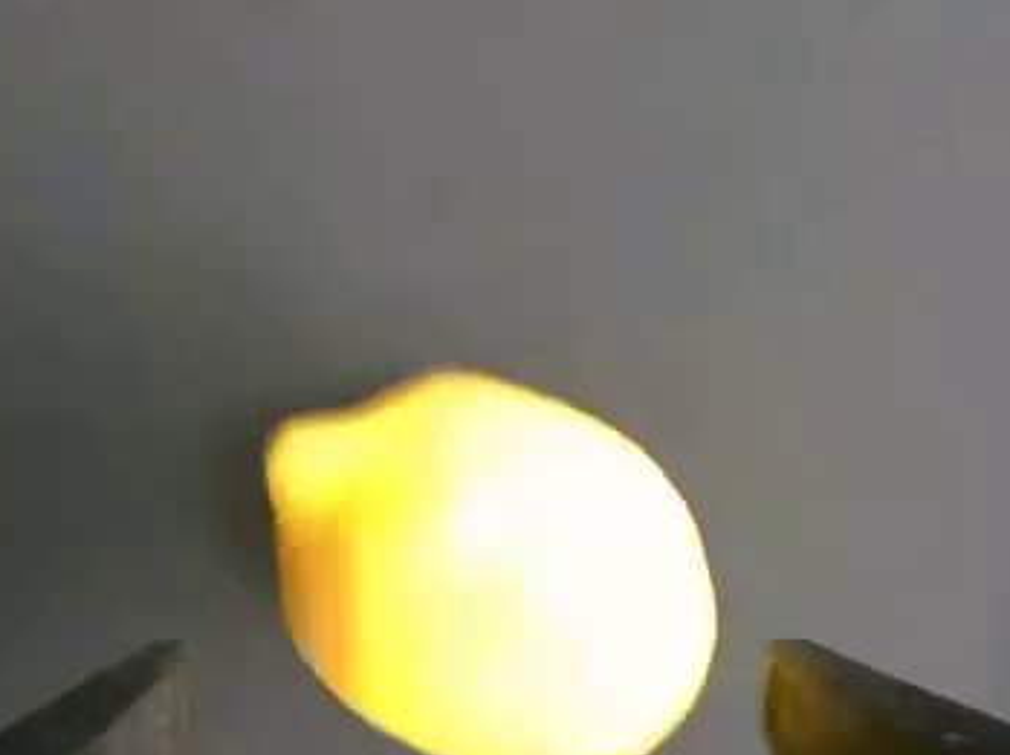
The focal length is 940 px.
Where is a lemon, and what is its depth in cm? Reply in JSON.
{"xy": [490, 556], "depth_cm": 11.6}
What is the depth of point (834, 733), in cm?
8.6
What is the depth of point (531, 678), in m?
0.120
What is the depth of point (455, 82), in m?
0.149
